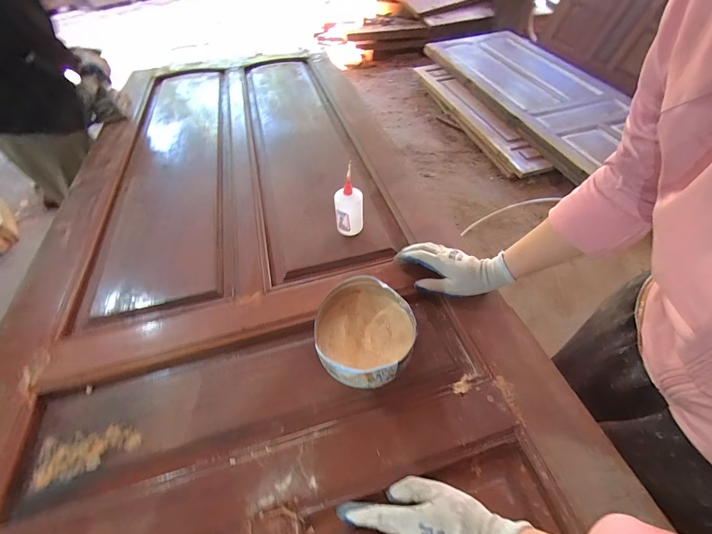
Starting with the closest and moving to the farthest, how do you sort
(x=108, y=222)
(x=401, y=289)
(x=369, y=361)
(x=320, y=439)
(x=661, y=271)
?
(x=661, y=271), (x=320, y=439), (x=369, y=361), (x=401, y=289), (x=108, y=222)

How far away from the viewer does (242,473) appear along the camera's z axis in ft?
1.265

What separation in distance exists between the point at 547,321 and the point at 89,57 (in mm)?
1830

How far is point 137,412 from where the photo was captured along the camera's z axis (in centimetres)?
43.8

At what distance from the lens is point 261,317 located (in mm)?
524

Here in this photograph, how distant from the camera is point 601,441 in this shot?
15.44 inches

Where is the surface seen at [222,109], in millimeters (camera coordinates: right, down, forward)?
(-459, -543, 1083)

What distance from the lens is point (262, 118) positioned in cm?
104.4

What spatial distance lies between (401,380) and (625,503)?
269 millimetres

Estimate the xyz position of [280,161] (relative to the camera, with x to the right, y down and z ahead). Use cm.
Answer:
(-20.4, -28.7, 85.5)

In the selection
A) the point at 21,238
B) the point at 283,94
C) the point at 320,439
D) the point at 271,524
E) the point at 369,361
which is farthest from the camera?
the point at 21,238

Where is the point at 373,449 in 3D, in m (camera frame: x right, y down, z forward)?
(0.022, 0.230, 0.397)

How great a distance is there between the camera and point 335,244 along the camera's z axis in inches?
24.98

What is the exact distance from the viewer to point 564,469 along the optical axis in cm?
37.0

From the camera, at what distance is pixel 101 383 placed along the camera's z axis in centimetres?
47.6

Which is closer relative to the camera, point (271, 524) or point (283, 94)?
point (271, 524)

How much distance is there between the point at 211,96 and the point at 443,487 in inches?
60.42

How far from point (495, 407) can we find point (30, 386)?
665 mm

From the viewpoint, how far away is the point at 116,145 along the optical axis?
1.047 m

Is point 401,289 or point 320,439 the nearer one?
point 320,439

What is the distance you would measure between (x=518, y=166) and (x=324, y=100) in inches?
53.14

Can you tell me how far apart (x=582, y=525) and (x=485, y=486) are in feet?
0.315

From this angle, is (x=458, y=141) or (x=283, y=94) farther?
(x=458, y=141)
